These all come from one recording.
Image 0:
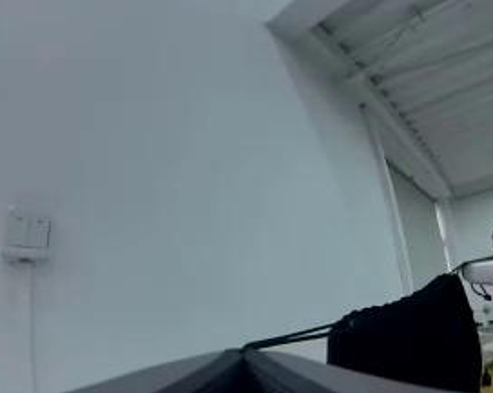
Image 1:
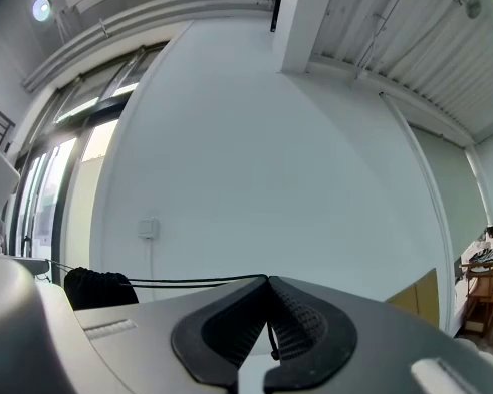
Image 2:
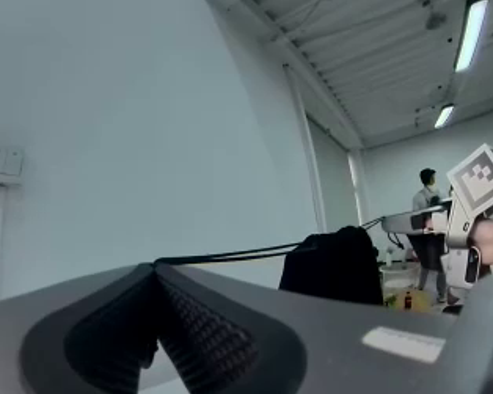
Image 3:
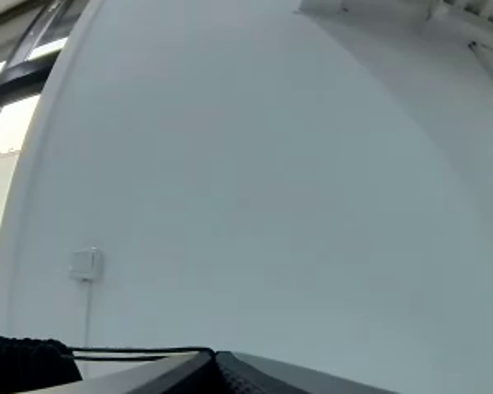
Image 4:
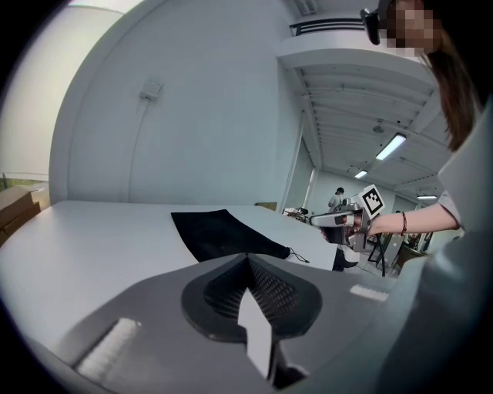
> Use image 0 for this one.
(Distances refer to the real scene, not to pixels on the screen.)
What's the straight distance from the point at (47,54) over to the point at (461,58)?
2.78 m
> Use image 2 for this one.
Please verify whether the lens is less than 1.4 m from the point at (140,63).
yes
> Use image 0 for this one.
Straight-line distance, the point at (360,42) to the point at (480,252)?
4.47 m
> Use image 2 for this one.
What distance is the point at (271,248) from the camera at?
1.23 m
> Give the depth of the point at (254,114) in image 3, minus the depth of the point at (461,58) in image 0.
-1.03 m
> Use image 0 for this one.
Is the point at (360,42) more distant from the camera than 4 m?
no
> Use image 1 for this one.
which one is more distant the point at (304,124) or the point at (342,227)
the point at (304,124)
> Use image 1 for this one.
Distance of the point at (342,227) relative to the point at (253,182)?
0.49 m
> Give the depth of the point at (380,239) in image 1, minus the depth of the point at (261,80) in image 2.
-0.92 m
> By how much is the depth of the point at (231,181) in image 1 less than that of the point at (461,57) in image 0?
1.12 m
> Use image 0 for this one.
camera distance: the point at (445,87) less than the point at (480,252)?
yes
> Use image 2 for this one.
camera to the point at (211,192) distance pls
0.90 m
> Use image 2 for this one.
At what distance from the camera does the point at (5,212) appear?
0.32 m
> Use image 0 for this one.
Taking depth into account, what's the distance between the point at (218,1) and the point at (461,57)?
2.07 m
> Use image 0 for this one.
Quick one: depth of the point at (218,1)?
1.12 m
